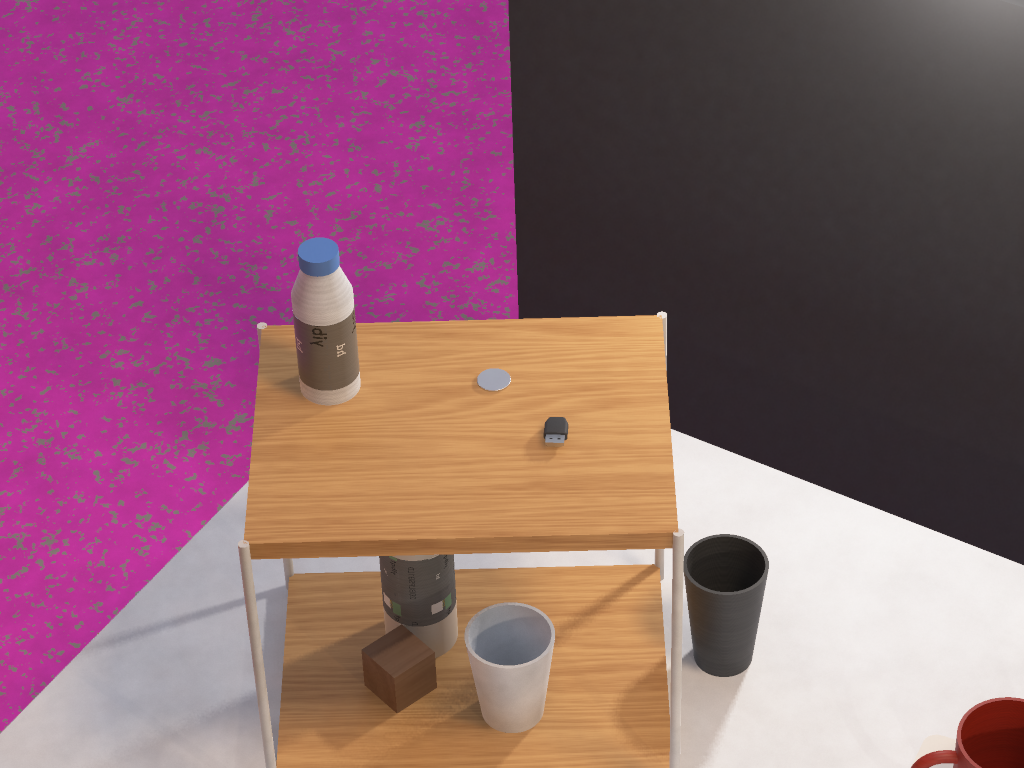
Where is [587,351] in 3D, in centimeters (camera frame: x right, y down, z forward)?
(5.8, -2.5, 222.1)

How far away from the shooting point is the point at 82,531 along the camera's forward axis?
11.359 ft

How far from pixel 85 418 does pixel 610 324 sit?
1503 millimetres

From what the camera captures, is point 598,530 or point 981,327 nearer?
point 598,530

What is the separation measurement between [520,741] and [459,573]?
0.196m

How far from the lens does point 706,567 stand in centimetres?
234.2

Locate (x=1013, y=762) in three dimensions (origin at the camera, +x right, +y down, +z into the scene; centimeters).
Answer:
(39.4, 29.7, 225.9)

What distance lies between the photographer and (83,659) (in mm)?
2391

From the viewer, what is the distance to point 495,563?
96.94 inches

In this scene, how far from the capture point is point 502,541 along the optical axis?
2.074m

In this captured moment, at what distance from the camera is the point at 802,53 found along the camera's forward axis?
253.7 cm

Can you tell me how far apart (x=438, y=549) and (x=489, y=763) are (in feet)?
0.876

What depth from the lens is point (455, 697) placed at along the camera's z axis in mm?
2326

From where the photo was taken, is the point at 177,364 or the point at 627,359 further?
the point at 177,364

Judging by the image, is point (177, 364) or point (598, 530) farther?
point (177, 364)

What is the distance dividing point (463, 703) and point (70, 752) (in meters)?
0.318

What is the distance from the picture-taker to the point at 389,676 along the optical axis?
7.521 feet
